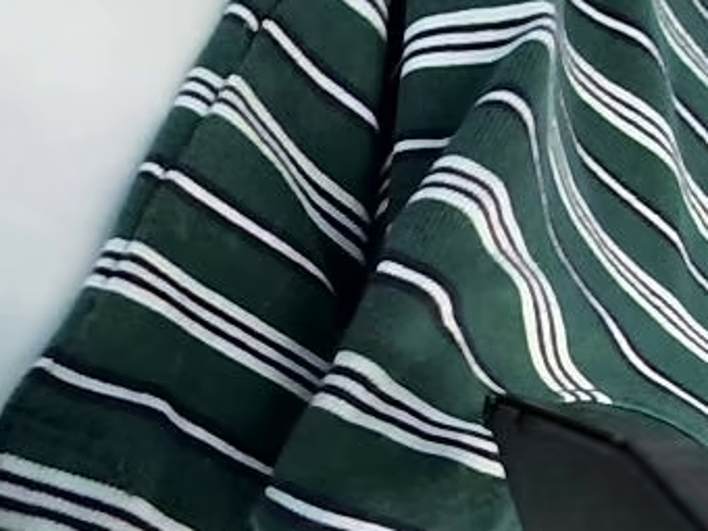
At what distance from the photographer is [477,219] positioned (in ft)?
0.388

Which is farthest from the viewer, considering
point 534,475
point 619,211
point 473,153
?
point 619,211

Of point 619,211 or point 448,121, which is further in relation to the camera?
point 619,211

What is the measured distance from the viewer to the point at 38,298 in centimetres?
10.1

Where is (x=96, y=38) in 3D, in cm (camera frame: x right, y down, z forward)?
(-4.7, -4.2, 11.7)

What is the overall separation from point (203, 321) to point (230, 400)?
16mm

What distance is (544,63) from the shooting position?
0.446ft

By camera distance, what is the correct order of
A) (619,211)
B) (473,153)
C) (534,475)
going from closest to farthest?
(534,475) → (473,153) → (619,211)

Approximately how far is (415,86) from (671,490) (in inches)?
3.62

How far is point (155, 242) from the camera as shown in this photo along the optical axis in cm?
11.2

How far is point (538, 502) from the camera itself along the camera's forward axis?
3.44 inches

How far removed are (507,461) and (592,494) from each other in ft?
0.062

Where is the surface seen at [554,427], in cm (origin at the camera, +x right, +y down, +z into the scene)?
(2.6, 2.1, 8.5)

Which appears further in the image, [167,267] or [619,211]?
[619,211]

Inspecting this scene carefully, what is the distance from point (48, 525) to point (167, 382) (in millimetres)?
31

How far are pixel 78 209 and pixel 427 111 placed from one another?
7.1cm

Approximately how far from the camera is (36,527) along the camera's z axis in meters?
0.092

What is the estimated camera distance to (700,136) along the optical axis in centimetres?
22.3

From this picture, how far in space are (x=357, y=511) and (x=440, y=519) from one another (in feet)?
0.050

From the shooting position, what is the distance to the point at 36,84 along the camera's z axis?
108 mm

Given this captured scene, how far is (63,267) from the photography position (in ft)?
0.343

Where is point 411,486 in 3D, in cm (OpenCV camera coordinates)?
(1.0, 3.8, 10.7)

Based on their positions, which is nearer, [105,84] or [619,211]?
[105,84]
